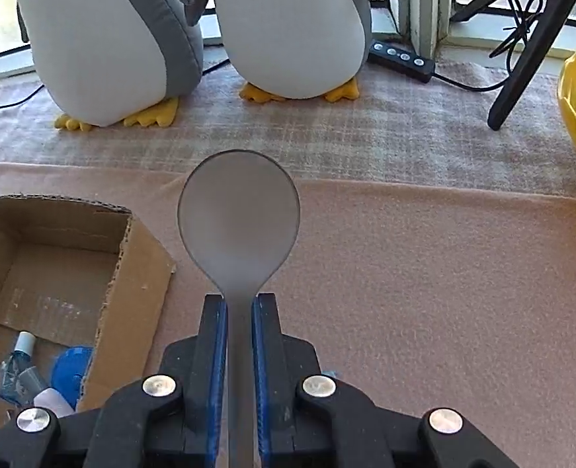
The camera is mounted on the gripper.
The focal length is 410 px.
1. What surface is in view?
A brown cloth-like surface
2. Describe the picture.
A black and blue gripper is at a grey spoon-shaped object over a brown surface, with an open cardboard box on the left and penguin-like plush toys behind.
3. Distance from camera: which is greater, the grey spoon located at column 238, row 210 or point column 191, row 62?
Point column 191, row 62.
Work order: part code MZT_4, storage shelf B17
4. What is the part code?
MZT_4
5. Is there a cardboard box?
Yes, there is an open cardboard box on the left.
